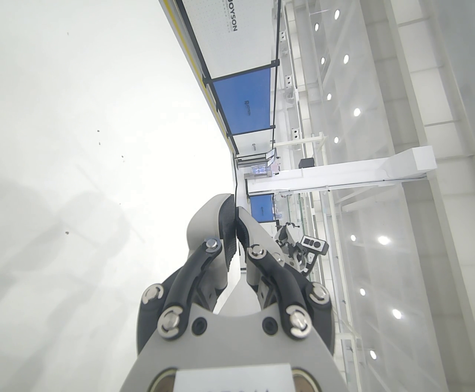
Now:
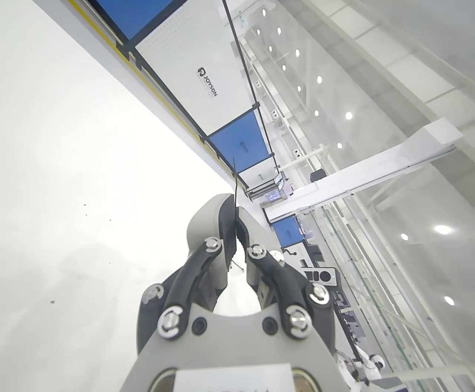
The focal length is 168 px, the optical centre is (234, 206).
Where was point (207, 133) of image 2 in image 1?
[212, 76]
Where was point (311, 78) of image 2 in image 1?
[339, 54]
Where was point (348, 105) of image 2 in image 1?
[360, 101]
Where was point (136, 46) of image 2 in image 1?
out of view
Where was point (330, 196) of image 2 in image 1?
[309, 186]
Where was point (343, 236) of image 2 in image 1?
[306, 224]
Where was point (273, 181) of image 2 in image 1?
[264, 155]
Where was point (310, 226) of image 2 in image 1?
[282, 208]
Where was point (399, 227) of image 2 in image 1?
[352, 229]
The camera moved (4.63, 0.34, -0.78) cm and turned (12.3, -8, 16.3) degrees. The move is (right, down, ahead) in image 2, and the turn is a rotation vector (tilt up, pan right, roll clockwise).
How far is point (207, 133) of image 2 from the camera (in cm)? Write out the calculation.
Match in image 1: (212, 76)
Lens distortion: small
Without the rotation = (212, 76) rotated by (-12.3, 8, -16.3) degrees = (211, 134)
Shift in x = 211 - 207 = 4 px, too small to triangulate
Estimated depth ~ 248.7 cm
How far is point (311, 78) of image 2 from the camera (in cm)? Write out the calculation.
Match in image 1: (339, 54)
Lens distortion: small
Without the rotation = (339, 54) rotated by (-12.3, 8, -16.3) degrees = (313, 79)
Shift in x = 313 - 311 = 2 px, too small to triangulate
Estimated depth ~ 442.1 cm
